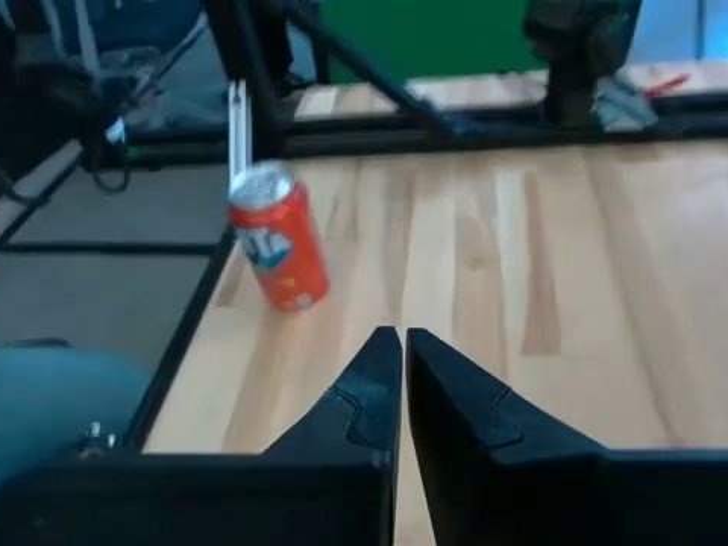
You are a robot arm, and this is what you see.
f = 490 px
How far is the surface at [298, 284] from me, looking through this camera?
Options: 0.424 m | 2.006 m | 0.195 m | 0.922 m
0.424 m
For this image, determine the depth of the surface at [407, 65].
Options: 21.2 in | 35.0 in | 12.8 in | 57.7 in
57.7 in
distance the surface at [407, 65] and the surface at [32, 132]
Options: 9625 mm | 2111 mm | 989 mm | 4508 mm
2111 mm
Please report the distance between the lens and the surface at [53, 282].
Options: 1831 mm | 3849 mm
1831 mm
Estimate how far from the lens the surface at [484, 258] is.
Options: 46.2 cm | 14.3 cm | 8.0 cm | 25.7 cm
46.2 cm
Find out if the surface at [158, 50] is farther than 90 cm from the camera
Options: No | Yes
Yes
